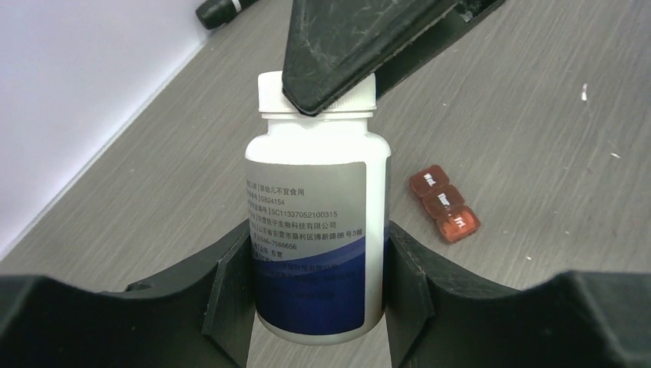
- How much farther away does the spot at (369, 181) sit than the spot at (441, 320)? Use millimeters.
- The gap is 33 millimeters.
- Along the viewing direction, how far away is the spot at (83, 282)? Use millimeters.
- Its depth is about 426 millimeters.
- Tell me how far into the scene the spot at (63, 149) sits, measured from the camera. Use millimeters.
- About 496 millimeters from the camera.
